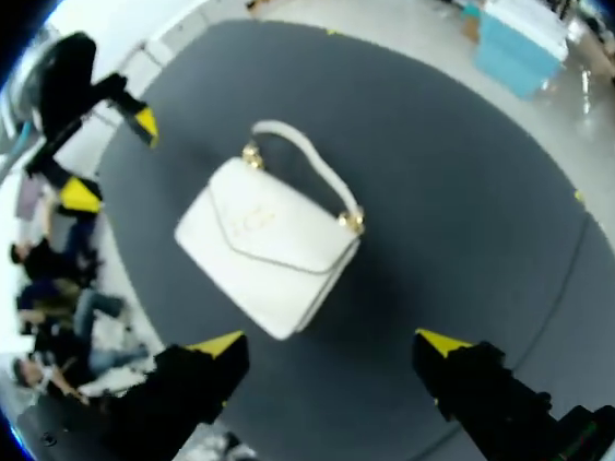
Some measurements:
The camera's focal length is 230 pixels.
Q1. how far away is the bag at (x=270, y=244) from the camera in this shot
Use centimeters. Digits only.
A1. 23.4

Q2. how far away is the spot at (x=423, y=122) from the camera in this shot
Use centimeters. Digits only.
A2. 27.5

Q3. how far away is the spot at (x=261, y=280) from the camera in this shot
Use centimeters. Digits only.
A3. 23.1

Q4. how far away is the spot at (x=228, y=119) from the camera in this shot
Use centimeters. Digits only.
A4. 37.5

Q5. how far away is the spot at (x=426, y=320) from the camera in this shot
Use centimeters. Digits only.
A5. 22.8

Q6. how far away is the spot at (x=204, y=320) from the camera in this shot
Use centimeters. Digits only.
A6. 31.0

